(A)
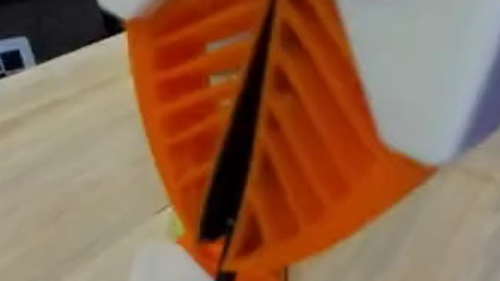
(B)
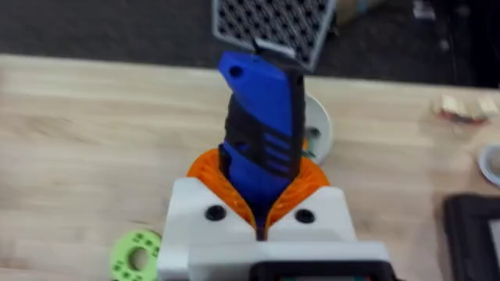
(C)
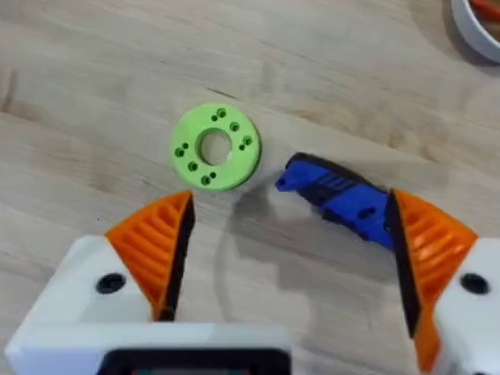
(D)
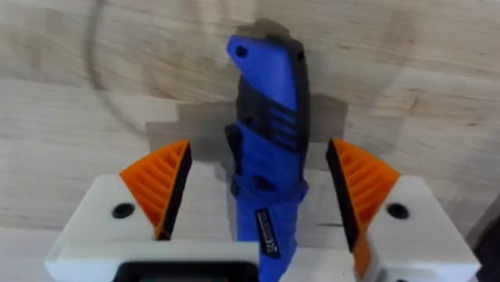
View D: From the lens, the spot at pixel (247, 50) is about 15.2 centimetres away.
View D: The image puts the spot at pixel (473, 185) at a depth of 25.4 centimetres.
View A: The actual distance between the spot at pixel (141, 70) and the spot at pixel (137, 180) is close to 35.1 centimetres.
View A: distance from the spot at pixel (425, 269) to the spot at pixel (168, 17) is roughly 31.9 centimetres
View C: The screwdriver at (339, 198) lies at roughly 35.1 centimetres from the camera.
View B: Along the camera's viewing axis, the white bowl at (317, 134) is 53.2 centimetres out.
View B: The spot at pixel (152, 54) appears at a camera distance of 175.0 centimetres.
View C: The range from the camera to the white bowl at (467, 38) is 35.1 centimetres.
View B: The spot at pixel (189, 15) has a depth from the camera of 185.8 centimetres.
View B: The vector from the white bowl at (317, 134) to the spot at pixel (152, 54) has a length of 150.9 centimetres.
